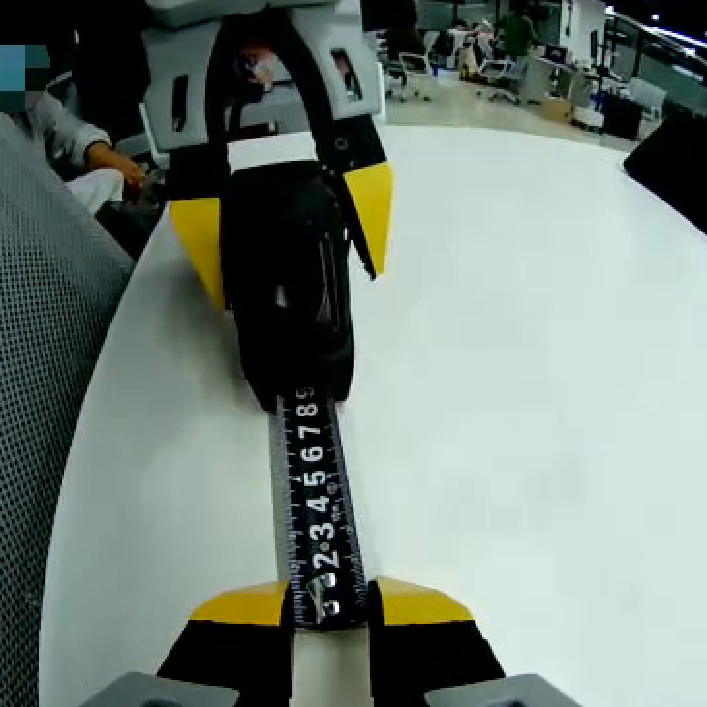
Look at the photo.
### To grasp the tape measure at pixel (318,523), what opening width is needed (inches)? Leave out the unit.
0.9

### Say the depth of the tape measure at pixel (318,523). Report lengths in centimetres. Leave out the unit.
13.0

